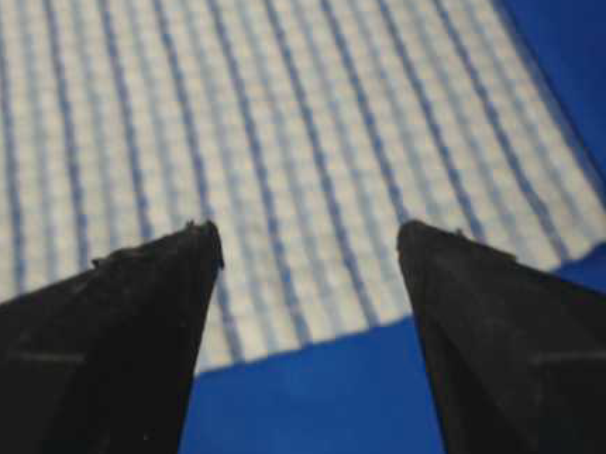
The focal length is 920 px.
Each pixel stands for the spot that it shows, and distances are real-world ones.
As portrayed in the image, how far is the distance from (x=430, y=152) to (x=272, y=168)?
70mm

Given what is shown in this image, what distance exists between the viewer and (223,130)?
41.2 centimetres

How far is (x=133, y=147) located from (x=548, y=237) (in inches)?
7.24

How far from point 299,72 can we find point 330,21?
35 millimetres

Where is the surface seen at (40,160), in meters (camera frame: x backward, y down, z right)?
(-0.403, -0.030, -0.116)

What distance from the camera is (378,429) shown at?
340mm

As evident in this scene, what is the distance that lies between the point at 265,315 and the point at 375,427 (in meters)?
0.06

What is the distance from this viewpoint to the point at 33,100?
42.1 cm

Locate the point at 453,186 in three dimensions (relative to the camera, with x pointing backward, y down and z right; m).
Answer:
(-0.394, -0.017, 0.065)

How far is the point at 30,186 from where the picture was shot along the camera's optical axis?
0.40 m

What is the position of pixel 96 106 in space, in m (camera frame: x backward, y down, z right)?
(-0.419, -0.055, -0.095)

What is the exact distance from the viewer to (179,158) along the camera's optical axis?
0.40 m

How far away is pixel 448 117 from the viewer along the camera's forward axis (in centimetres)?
41.5

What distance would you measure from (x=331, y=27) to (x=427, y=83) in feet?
0.19

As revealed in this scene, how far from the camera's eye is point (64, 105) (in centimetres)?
42.0

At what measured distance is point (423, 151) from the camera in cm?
40.5

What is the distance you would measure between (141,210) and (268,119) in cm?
7.3

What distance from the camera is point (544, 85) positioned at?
0.42m
